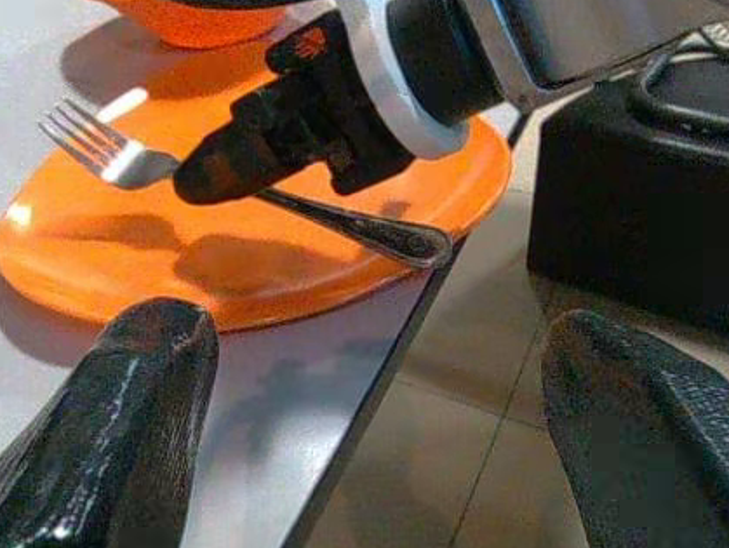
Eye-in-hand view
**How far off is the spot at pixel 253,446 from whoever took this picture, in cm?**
22.2 centimeters

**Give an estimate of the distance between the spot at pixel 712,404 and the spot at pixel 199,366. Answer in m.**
0.058 meters

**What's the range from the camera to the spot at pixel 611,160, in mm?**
965 millimeters

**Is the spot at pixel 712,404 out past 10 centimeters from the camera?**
No

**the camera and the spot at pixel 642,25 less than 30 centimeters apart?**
Yes

